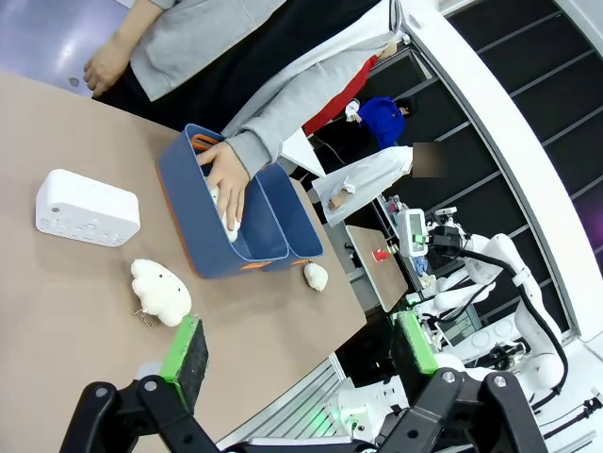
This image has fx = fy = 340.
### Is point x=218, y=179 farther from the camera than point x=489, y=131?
No

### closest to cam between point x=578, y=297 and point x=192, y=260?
Point x=192, y=260

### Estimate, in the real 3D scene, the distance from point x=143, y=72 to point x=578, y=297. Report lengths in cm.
About 474.1 centimetres

